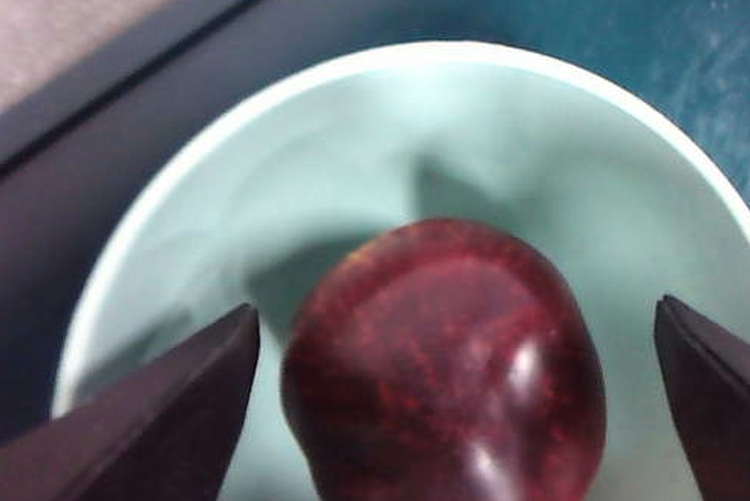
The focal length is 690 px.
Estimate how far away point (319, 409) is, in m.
0.111
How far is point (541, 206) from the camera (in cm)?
16.1
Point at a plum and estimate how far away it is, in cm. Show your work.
Location: (447, 373)
Edges: (283, 369), (599, 369)
Span in pixels = 599 − 283 = 316 px
Actual span ≈ 5.4 cm
Depth = focal length × actual span / span in pixels = 690 × 5.4 / 316 = 11.8 cm
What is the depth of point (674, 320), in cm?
11.2
